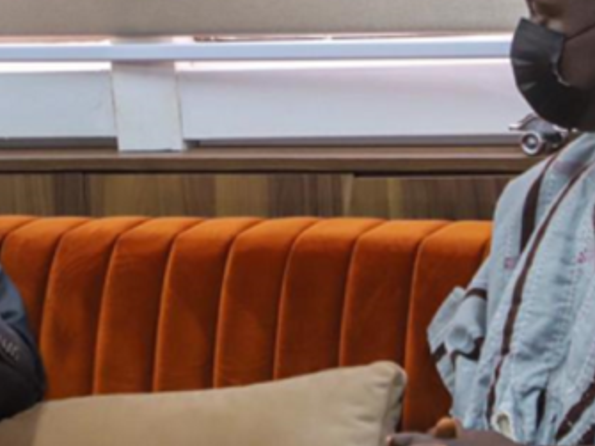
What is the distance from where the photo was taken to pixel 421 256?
118 inches

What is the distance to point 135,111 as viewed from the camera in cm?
382

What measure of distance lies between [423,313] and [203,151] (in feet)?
3.06

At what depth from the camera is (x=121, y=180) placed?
12.3ft

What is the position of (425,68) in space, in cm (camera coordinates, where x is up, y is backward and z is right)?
(30, -362, 25)

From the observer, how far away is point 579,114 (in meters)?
2.42

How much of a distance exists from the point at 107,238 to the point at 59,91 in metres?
0.77

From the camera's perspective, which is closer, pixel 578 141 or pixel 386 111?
pixel 578 141

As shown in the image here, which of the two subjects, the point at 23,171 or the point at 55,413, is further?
the point at 23,171

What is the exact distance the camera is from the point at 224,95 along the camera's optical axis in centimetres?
377

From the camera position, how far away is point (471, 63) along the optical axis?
3.59 meters

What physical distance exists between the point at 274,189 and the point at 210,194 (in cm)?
15

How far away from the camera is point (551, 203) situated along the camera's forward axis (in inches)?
101

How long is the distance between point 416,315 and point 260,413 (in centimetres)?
30

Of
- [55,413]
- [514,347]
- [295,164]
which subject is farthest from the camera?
[295,164]

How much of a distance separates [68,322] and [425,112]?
0.88 metres

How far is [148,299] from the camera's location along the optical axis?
10.3 feet

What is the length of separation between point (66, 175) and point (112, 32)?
313 millimetres

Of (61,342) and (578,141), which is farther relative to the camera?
(61,342)

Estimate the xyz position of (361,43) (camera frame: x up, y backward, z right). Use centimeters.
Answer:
(35, -361, 12)

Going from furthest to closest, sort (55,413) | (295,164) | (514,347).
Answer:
(295,164) > (55,413) > (514,347)

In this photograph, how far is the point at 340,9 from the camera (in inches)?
143

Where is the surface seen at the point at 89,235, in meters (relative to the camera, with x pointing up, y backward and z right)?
(-0.02, -3.23, -0.37)
